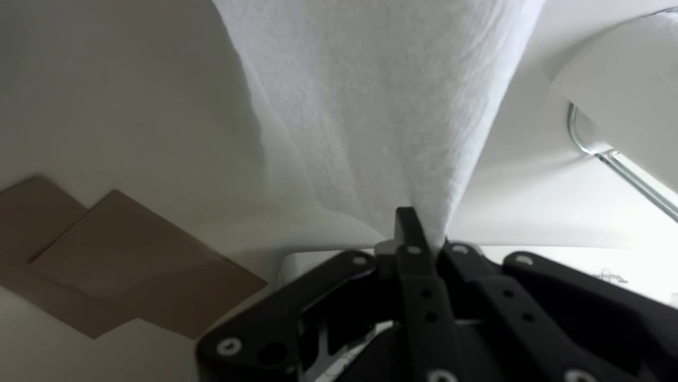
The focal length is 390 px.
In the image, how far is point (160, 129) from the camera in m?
0.26

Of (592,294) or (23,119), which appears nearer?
(592,294)

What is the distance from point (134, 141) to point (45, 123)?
4.9 centimetres

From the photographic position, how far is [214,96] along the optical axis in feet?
0.82

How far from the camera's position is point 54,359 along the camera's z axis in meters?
0.37

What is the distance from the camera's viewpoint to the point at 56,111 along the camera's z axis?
236 mm

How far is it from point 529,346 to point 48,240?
33.5cm

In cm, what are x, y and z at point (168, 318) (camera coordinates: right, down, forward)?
(-16.5, 11.9, 37.0)

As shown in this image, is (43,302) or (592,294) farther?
(43,302)

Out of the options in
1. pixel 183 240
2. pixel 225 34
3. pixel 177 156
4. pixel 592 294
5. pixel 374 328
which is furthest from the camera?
pixel 183 240

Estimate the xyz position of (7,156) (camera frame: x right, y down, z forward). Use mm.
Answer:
(-212, -23, 247)

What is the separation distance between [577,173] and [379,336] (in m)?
0.34

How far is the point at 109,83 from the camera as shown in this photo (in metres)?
0.23

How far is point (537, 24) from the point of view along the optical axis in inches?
10.20

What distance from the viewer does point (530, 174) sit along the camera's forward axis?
0.35 m

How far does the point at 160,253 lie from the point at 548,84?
1.091 ft

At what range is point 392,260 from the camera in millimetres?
131

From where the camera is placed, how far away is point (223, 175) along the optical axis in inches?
11.33

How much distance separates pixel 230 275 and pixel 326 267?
0.856ft

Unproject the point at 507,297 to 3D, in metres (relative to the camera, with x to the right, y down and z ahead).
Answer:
(0.041, 0.026, 0.096)

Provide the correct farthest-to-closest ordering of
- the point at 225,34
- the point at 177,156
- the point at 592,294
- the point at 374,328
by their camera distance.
the point at 177,156
the point at 225,34
the point at 374,328
the point at 592,294

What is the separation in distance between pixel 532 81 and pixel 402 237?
0.21m

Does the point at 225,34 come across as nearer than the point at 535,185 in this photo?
Yes
